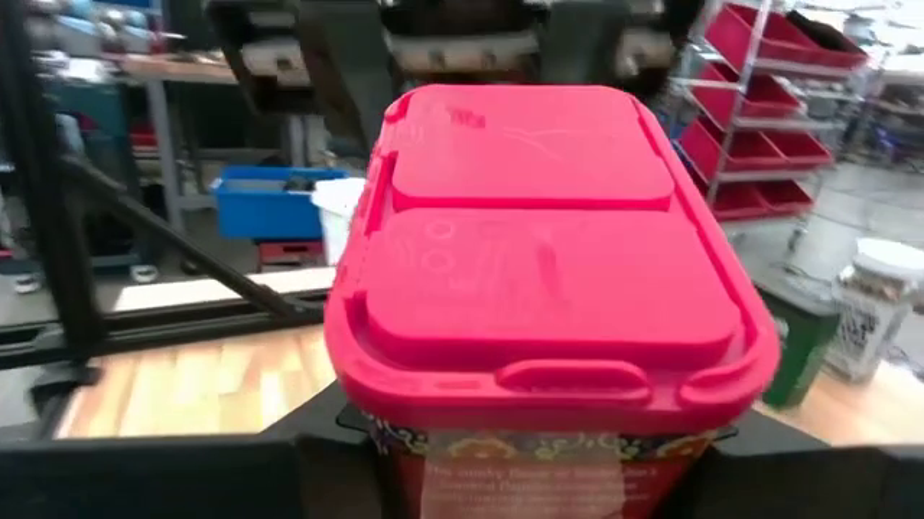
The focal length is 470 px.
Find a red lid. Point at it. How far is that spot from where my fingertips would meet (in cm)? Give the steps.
Where the fingertips would meet: at (510, 341), depth ≈ 10.9 cm
Red lid: at (546, 307), depth ≈ 5.0 cm
Forward = object depth - fingertip depth = 5.0 - 10.9 = -5.9 cm
Right of the fingertips ≈ -0.2 cm
Down from the fingertips ≈ -1.4 cm
Distance = sqrt(forward^2 + right^2 + down^2) = sqrt((-5.9)^2 + (-0.2)^2 + (-1.4)^2) = 6.1 cm
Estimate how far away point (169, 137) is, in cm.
209.9
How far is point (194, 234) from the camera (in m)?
2.385
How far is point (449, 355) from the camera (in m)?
0.048
